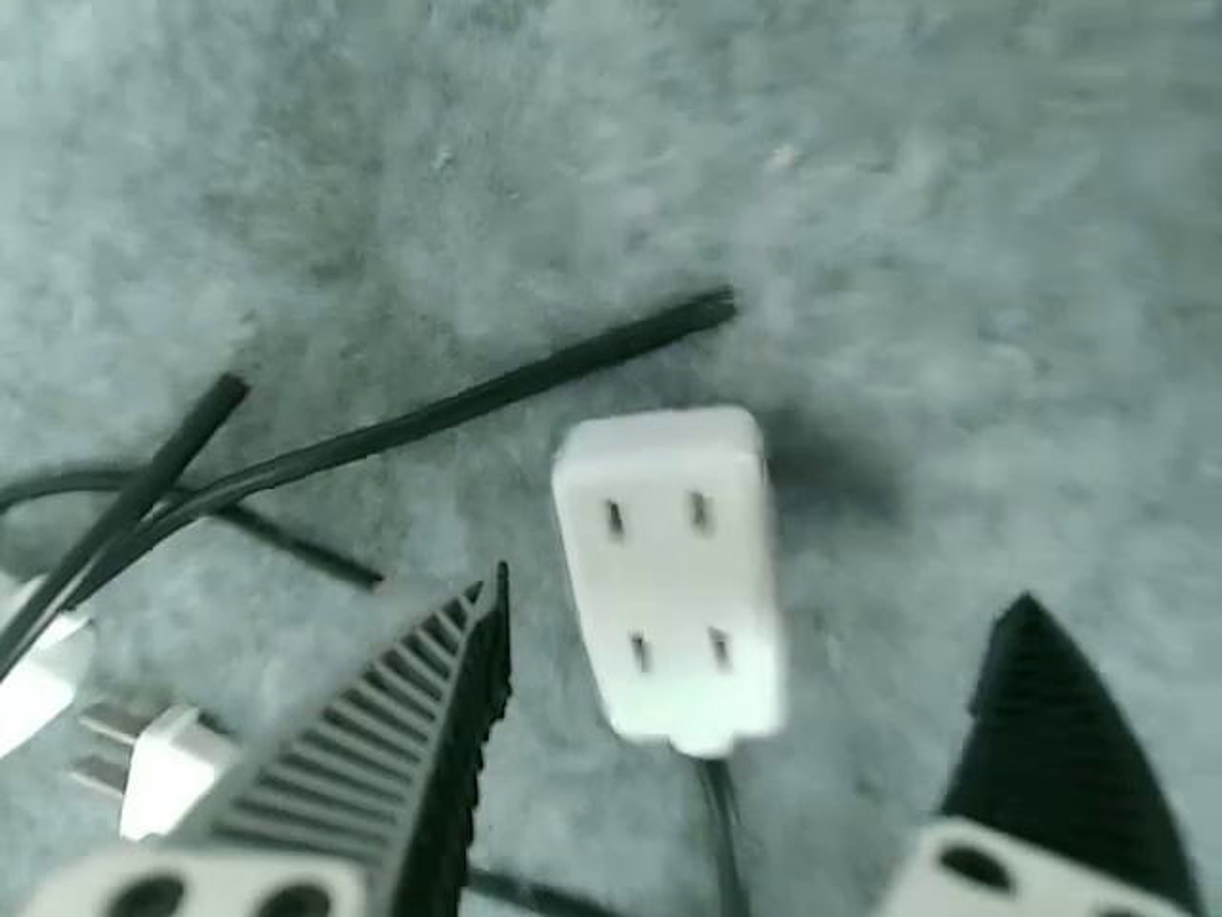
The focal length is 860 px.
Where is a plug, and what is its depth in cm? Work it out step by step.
Position in the image: (663, 495)
Opposite edges: (576, 599), (772, 571)
Size in pixels = √((772 − 576)² + (599 − 571)²) = 198 px
Actual size ≈ 3.0 cm
Distance = focal length × actual size / size in pixels = 860 × 3.0 / 198 = 13.0 cm
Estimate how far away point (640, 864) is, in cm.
17.0
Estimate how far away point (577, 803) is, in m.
0.166
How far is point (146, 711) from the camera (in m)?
0.171
